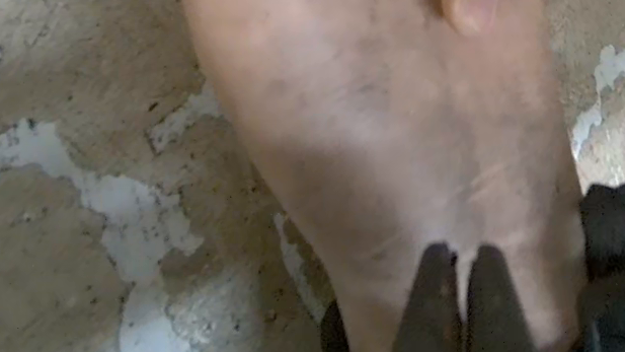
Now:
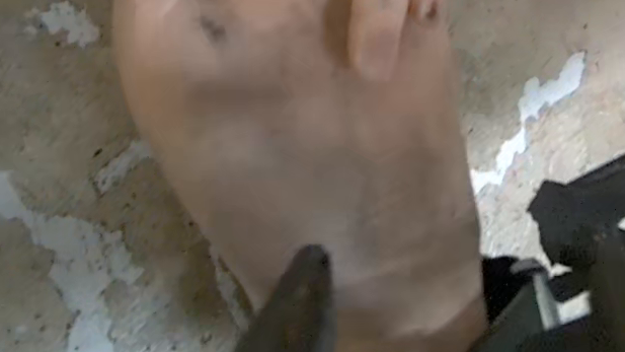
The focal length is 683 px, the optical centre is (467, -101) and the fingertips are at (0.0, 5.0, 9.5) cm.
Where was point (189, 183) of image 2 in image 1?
[269, 141]
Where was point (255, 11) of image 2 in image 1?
out of view
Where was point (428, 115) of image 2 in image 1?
[527, 74]
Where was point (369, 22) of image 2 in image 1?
out of view
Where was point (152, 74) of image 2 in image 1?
[228, 13]
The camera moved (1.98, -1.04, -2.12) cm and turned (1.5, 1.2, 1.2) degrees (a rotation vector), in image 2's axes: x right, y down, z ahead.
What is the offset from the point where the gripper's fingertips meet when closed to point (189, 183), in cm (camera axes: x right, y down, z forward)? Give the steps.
In image 1: (269, 141)
Lens distortion: small
Corrected for the turn = (269, 141) rotated by (-1.5, -1.2, -1.2) degrees = (257, 167)
Disparity in x = 257 - 189 = 68 px
Pixels from centre = 257 - 467 = -210 px
Depth = (focal length * move right - pixels from centre * move ahead) / disparity = (683 * 1.98 - (-210) * (-2.12)) / 68 = (1352.34 - 445.2) / 68 = 907.14 / 68 = 13.3 cm
Right of the camera ≈ -5.4 cm
Down from the camera ≈ 5.2 cm
Offset = (right, down, depth) - fingertips = (-5.4, 5.2, 13.3) - (0.0, 5.0, 9.5) = (-5.4, 0.2, 3.8) cm
Between the fingers? no
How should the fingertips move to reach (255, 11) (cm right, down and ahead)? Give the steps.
In image 1: out of view, so can't triangulate
Depth by eye ≈ 14.5 cm
Right of the camera ≈ -4.5 cm
Down from the camera ≈ 2.2 cm
Offset = (right, down, depth) - fingertips = (-4.5, 2.2, 14.5) - (0.0, 5.0, 9.5) = (-4.5, -2.8, 5.0) cm
Between the fingers? no
